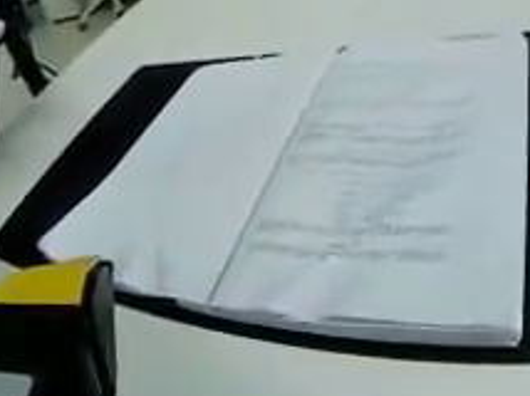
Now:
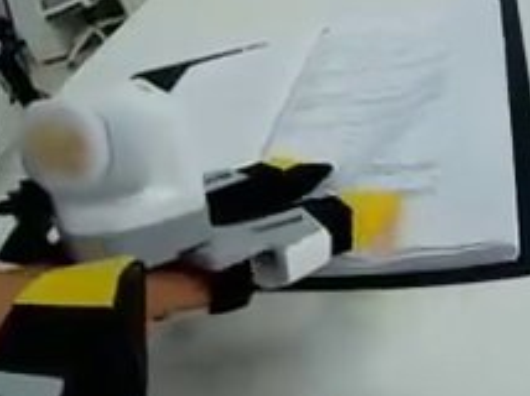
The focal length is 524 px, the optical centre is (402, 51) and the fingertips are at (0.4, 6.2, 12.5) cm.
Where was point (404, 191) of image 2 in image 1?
[411, 255]
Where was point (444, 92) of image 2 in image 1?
[461, 143]
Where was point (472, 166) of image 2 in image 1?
[482, 234]
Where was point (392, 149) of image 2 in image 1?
[402, 205]
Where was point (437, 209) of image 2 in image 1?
[442, 279]
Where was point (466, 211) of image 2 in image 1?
[472, 286]
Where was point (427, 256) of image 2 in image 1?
[428, 330]
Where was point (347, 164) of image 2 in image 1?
[353, 214]
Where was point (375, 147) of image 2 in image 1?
[384, 198]
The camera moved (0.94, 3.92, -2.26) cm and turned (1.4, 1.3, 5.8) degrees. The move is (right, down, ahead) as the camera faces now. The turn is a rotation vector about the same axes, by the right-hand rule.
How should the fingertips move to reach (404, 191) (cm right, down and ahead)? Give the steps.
Same point in image 1: (411, 255)
Lens distortion: too large to triangulate
Estimated depth ~ 30.2 cm
Right of the camera ~ 0.1 cm
Down from the camera ~ 8.3 cm
From the fingertips = (right, down, depth) - fingertips = (0.1, 8.3, 30.2) - (0.4, 6.2, 12.5) = (-0.3, 2.1, 17.7) cm
Would the fingertips close on that exact spot? no
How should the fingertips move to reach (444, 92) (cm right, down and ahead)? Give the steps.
Same point in image 1: (461, 143)
Lens distortion: small
Without the rotation = (461, 143) rotated by (-1.4, -1.3, -5.8) degrees = (459, 150)
Shift in y = 150 - 92 = 58 px
Pixels from centre = 150 - 51 = 99 px
Depth = (focal length * move down - pixels from centre * move ahead) / shift = (524 * 3.92 - 99 * (-2.26)) / 58 = (2054.08 - (-223.74)) / 58 = 2277.82 / 58 = 39.3 cm
Right of the camera = (x - centre x) * depth / focal length = (444 - 402) * 39.3 / 524 = 3.1 cm
Down from the camera = (y - centre y) * depth / focal length = (92 - 51) * 39.3 / 524 = 3.1 cm
From the fingertips = (right, down, depth) - fingertips = (3.1, 3.1, 39.3) - (0.4, 6.2, 12.5) = (2.7, -3.1, 26.8) cm
Would the fingertips close on that exact spot? no
